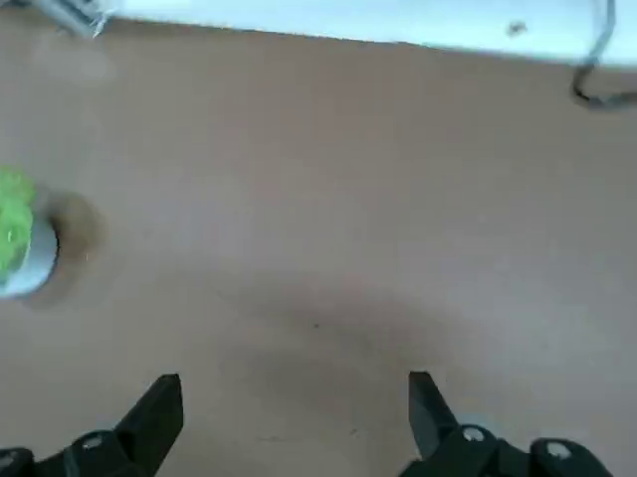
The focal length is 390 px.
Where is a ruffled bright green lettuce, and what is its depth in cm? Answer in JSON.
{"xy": [16, 186], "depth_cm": 45.2}
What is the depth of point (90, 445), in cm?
9.7
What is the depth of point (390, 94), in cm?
39.5
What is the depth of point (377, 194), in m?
0.381
